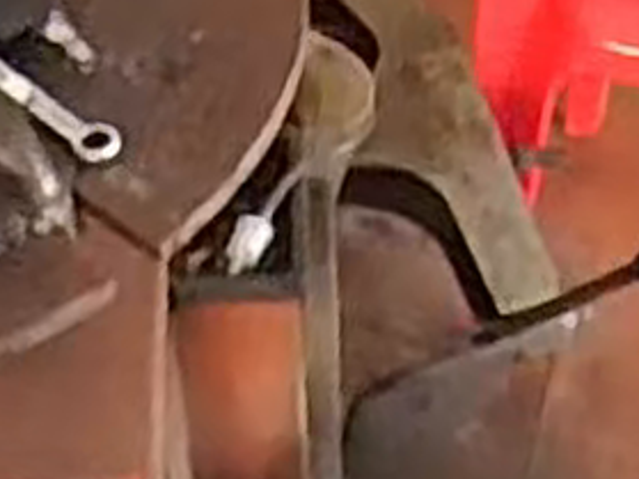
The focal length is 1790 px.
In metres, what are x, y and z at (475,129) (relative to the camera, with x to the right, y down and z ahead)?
(0.125, -0.088, 1.435)

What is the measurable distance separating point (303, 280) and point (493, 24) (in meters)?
0.412

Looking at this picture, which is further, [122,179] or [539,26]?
[539,26]

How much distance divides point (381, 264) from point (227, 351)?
2.199ft

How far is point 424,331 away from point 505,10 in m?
0.449

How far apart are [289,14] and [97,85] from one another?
0.116 metres

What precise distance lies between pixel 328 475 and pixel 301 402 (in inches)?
3.35

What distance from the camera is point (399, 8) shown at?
152.4 centimetres

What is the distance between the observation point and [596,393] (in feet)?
5.537

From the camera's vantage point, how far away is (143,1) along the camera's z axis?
936 mm

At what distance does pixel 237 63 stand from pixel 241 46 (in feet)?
0.045

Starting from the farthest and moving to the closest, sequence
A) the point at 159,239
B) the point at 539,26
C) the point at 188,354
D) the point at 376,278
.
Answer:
the point at 376,278 > the point at 539,26 > the point at 188,354 > the point at 159,239

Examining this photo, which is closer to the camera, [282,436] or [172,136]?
[172,136]

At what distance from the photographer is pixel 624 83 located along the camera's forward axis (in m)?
1.900

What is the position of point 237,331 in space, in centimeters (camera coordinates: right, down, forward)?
(-5.3, 5.9, 116.0)

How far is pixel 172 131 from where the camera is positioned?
0.866 meters

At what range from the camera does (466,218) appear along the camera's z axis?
1361mm

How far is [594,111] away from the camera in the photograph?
75.28 inches

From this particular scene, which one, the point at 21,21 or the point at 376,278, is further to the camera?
the point at 376,278

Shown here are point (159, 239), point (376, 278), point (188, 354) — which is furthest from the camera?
point (376, 278)

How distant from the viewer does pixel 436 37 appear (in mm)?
1503

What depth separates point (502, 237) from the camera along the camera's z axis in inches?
53.47

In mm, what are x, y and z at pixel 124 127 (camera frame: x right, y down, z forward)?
(-94, -54, 865)
